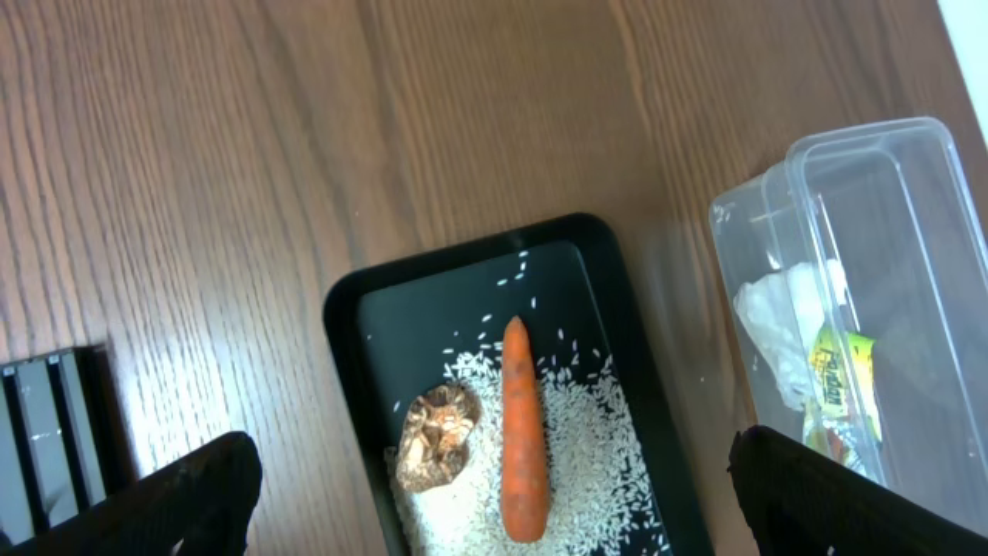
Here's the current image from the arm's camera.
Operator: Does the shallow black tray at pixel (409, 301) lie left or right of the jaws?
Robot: Left.
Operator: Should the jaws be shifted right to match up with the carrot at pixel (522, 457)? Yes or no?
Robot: Yes.
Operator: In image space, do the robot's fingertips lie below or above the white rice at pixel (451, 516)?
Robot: Above.
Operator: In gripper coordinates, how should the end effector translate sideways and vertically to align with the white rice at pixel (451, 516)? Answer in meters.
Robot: Left 0.028 m, down 0.199 m.
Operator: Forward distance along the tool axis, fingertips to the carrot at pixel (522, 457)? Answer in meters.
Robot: Roughly 0.157 m.
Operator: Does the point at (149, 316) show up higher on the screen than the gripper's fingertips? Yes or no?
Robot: Yes.
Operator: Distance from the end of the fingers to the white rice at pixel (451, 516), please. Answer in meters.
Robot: Roughly 0.248 m.
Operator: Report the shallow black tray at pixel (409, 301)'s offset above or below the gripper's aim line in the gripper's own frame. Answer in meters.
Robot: Down 0.084 m.
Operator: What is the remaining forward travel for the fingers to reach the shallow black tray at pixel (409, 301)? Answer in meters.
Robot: Roughly 0.214 m.
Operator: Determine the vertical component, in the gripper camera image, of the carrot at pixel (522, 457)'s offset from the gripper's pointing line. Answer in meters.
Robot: Down 0.161 m.
